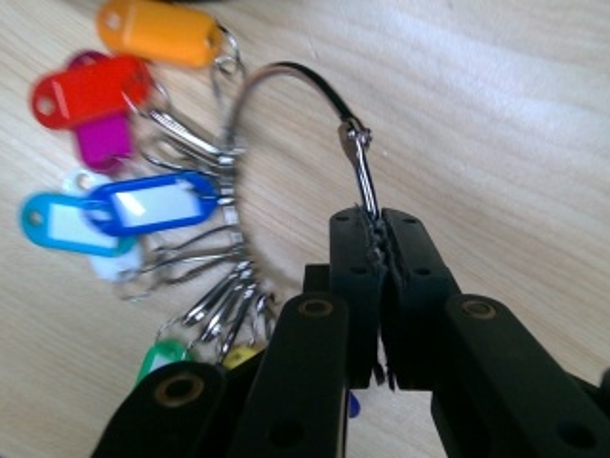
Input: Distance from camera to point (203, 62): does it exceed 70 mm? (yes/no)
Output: Yes.
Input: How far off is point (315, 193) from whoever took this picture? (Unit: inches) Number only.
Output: 6.9
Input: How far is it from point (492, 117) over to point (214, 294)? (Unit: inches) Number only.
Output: 5.5
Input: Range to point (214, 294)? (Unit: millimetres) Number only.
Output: 180
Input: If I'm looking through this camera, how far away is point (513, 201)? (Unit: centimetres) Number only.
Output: 17.0
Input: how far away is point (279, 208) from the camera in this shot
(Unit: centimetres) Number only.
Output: 17.6
